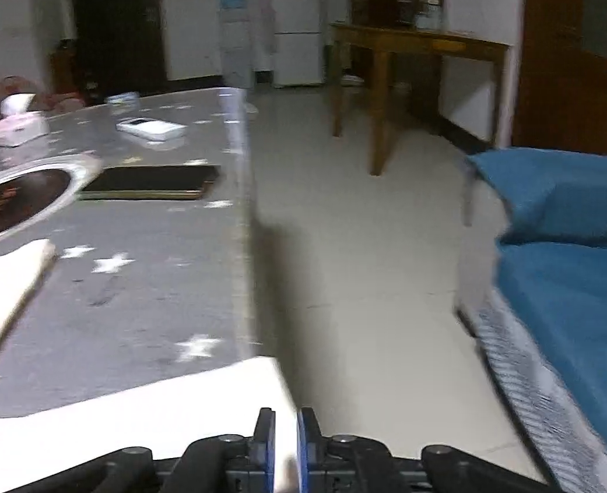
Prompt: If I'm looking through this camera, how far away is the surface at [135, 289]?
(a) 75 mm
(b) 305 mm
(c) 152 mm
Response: b

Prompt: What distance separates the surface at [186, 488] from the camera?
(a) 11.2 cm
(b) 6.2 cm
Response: b

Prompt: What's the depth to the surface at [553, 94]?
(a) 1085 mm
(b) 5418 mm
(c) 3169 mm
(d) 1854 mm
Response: d

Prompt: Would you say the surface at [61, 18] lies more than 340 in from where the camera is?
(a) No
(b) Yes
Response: a

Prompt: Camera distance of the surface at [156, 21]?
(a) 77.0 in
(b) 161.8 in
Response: b

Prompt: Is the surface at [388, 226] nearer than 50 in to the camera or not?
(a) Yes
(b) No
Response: b

